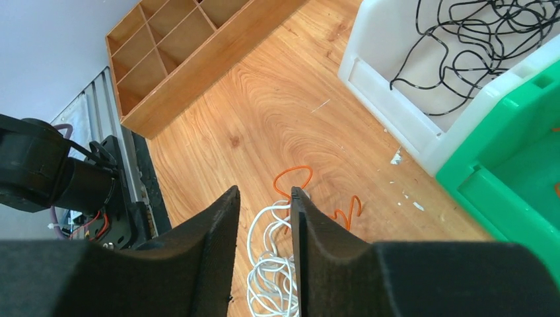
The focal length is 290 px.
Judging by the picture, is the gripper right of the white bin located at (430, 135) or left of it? left
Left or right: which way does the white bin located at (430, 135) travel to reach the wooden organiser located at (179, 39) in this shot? left
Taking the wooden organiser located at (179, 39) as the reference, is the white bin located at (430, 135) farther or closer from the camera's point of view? closer
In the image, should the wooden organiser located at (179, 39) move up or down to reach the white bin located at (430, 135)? down
